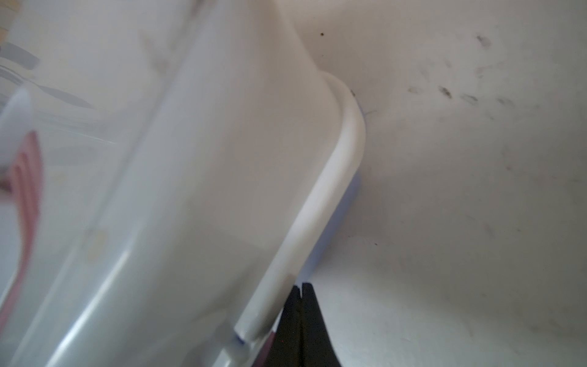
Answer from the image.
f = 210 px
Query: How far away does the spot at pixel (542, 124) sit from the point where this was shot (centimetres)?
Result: 11.3 centimetres
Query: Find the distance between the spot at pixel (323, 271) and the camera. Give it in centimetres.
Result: 14.1 centimetres
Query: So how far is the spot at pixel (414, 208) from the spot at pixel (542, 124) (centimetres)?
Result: 7.9 centimetres
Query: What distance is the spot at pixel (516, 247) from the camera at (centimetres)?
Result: 10.7 centimetres
